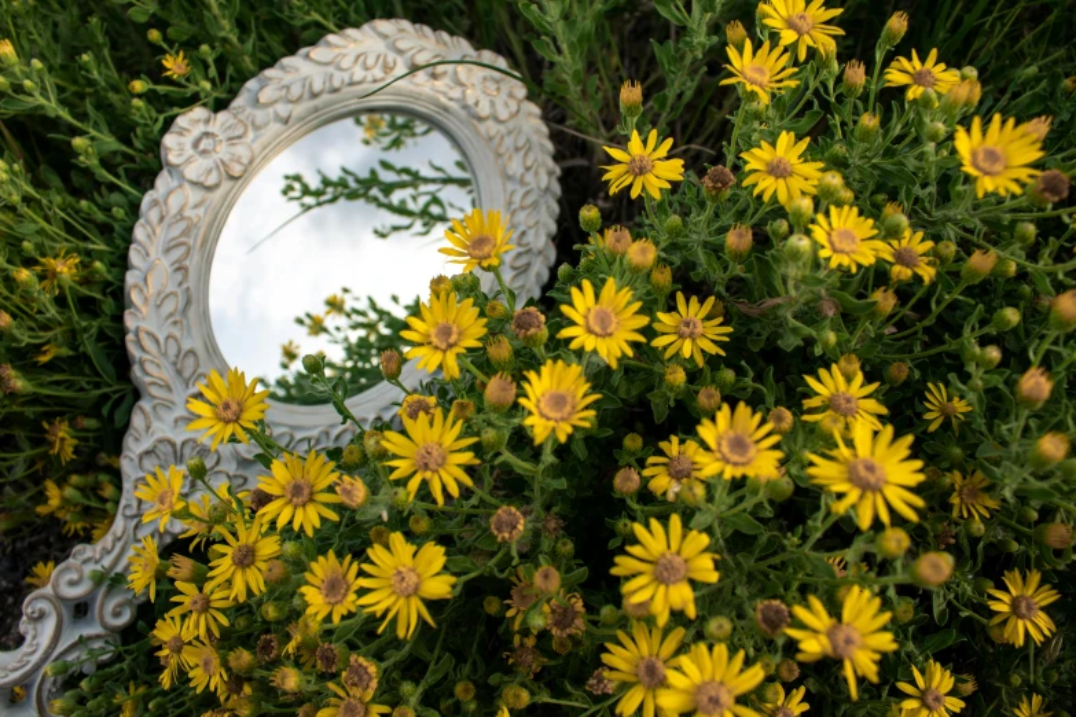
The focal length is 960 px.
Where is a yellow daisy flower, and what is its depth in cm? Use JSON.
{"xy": [870, 475], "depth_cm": 26.8}
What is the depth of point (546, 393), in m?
0.288
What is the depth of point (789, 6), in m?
0.340
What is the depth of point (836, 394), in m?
0.302
